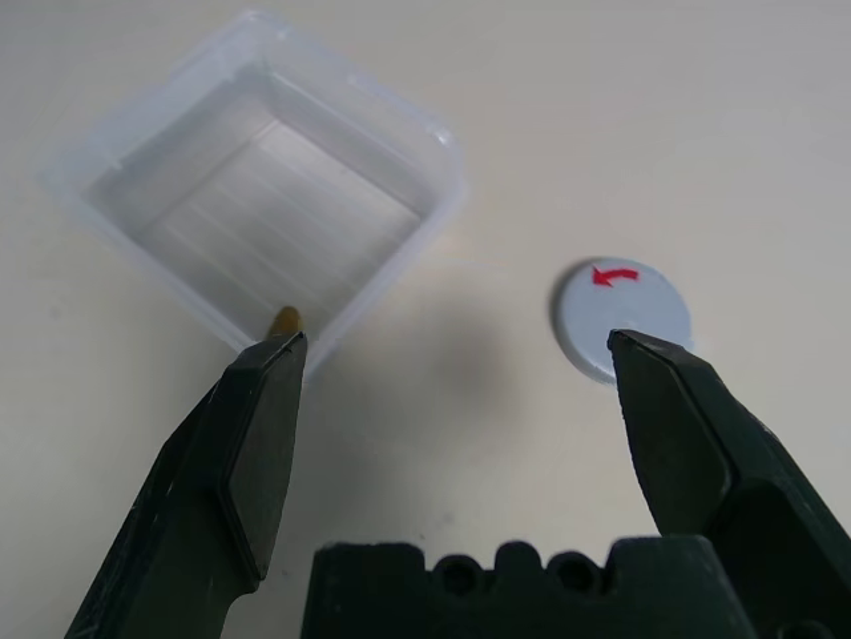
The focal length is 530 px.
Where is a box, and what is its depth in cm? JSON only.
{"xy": [265, 200], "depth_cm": 21.7}
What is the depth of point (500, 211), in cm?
22.0
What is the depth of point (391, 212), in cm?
21.9
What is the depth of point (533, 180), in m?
0.228
